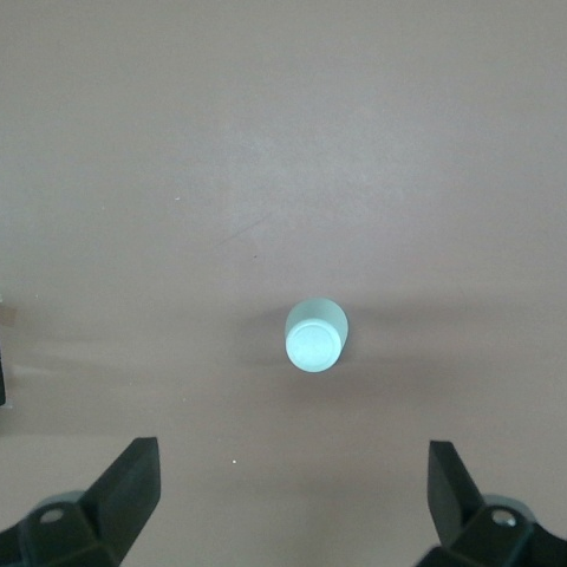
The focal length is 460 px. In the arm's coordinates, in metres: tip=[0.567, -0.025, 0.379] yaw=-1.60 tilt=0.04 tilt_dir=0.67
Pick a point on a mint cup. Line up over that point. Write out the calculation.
Mint cup: pixel (317, 327)
Spot straight below the gripper: (322, 317)
Error right in the picture ≈ -0.006 m
Error up in the picture ≈ -0.008 m
Picture right, in the arm's axes = (cos(yaw), sin(yaw)) = (cos(-1.60), sin(-1.60)) = (-0.029, -1.000)
Picture up, in the arm's axes = (-sin(yaw), cos(yaw)) = (1.000, -0.029)
Move = error right * picture right + error up * picture up = -0.006 * (-0.029, -1.000) + (-0.008) * (1.000, -0.029) = (-0.008, 0.006) m
Goal = tip + move = (0.567, -0.025) + (-0.008, 0.006) = (0.559, -0.019) m
Distance to move = sqrt((-0.008)^2 + 0.006^2) = 0.010 m
Lined up before moving (within 0.02 m)? 0.010 < 0.02, so yes
